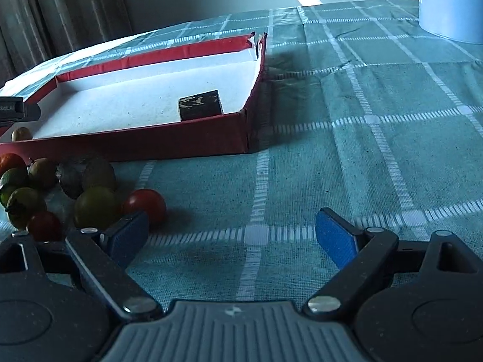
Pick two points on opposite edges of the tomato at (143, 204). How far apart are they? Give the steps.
True span ≈ 2.7 cm
Edge pixels: (128, 195), (165, 217)
Apparent span = √((165 − 128)² + (217 − 195)²) = 43 px
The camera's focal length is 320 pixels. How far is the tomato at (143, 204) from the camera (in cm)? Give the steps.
Distance from the camera = focal length × true span / apparent span = 320 × 2.7 / 43 = 20.1 cm
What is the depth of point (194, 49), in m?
0.392
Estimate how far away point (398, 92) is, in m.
0.267
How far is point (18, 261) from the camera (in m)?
0.075
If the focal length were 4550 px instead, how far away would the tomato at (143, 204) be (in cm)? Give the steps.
Distance from the camera = focal length × true span / apparent span = 4550 × 2.7 / 43 = 285.7 cm
